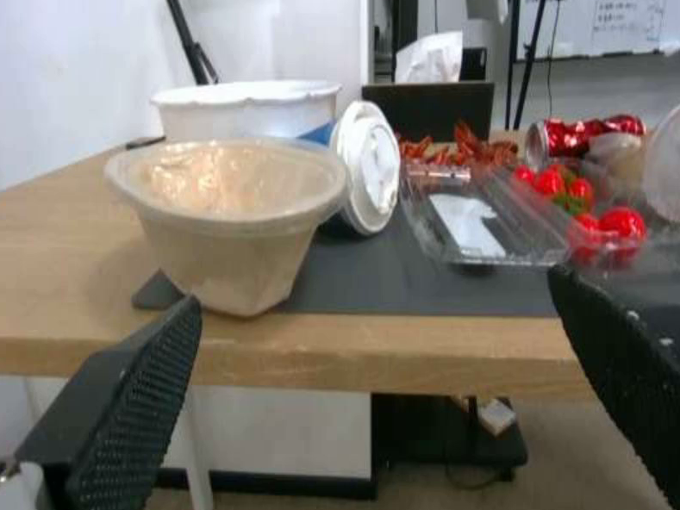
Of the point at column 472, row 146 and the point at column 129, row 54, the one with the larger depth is the point at column 129, row 54.
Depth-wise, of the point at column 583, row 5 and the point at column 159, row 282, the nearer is the point at column 159, row 282.
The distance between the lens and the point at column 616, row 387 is 3.7 inches.
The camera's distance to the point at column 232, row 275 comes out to 8.9 inches.
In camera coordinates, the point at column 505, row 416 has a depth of 45.4 inches.
